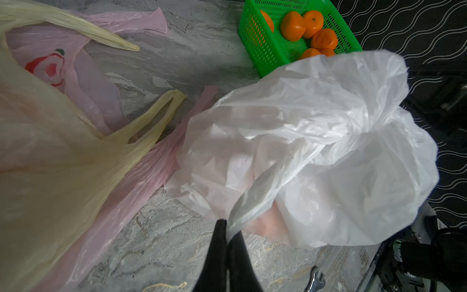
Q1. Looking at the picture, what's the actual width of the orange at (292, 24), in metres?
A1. 0.074m

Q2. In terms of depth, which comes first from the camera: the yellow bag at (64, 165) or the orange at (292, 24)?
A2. the yellow bag

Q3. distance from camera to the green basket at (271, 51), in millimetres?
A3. 337mm

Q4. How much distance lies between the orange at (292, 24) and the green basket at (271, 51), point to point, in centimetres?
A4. 22.4cm

